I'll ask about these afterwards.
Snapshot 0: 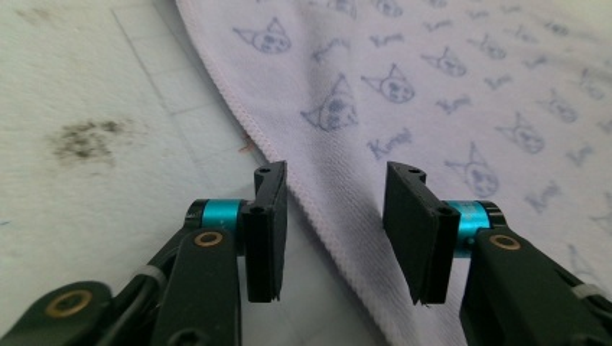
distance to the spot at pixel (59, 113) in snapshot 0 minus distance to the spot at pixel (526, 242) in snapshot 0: 4.4 cm
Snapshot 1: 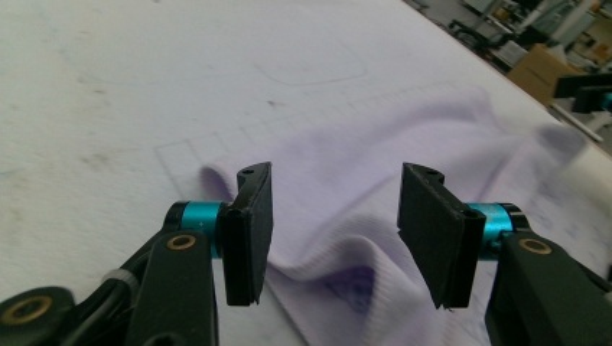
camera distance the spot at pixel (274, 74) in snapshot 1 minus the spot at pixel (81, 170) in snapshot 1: 12.4 cm
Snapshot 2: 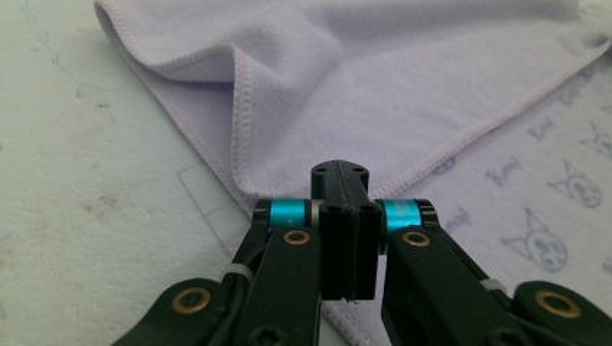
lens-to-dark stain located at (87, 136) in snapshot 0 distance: 11.0 cm
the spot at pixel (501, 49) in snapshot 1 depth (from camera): 292.7 cm
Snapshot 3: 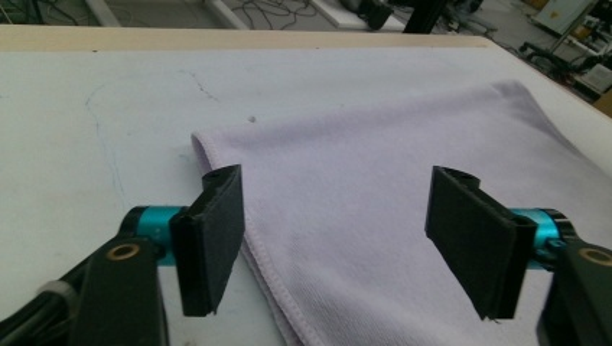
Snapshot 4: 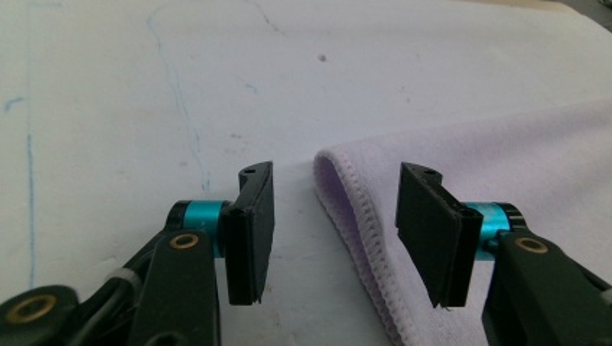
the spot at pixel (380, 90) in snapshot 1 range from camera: 33.2 cm
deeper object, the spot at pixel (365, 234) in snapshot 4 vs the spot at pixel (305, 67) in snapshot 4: the spot at pixel (305, 67) in snapshot 4
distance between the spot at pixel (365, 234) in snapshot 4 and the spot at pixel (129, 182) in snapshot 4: 8.5 cm
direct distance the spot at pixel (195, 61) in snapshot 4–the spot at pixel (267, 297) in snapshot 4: 12.2 cm
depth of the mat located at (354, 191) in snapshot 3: 20.2 cm
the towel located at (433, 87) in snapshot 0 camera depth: 17.8 cm
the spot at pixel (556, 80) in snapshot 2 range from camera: 22.7 cm
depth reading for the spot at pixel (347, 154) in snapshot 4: 10.6 cm
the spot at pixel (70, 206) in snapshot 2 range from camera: 11.6 cm
